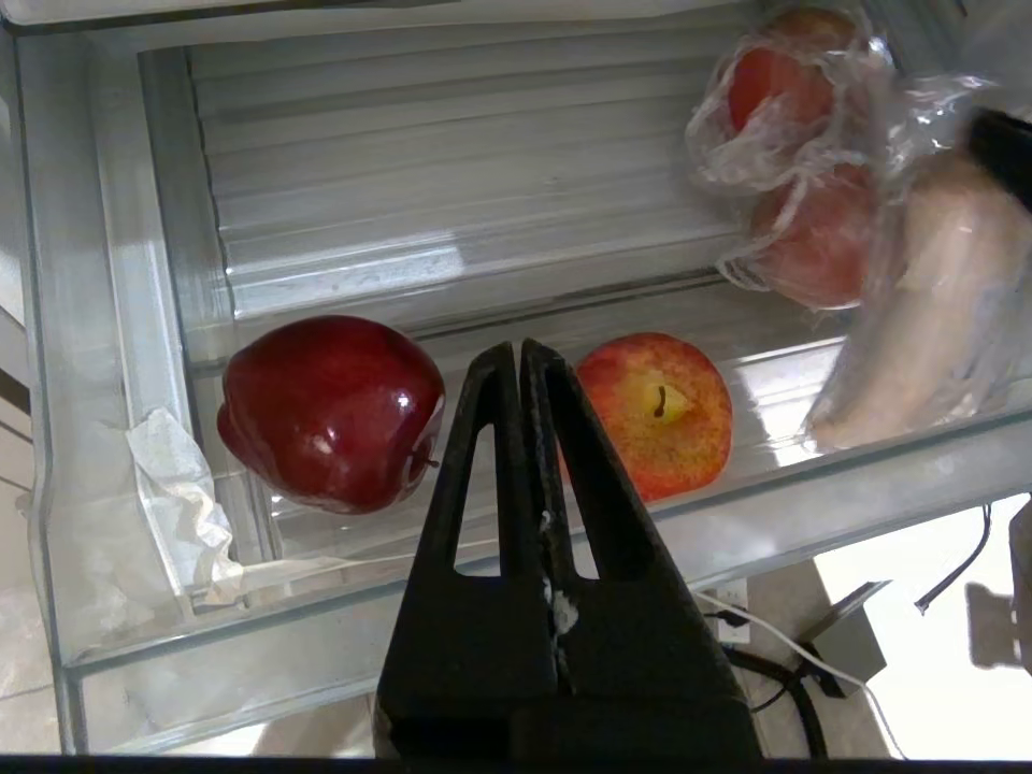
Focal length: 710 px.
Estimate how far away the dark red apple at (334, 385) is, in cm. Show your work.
Real size ≈ 7.4 cm
Edge pixels: (311, 505), (348, 316)
Apparent size = sqrt((348 - 311)^2 + (505 - 316)^2) = 193 px
Depth = focal length * real size / apparent size = 710 * 7.4 / 193 = 27.2 cm
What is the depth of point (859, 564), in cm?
123.8
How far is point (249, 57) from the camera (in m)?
0.361
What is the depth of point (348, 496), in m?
0.266
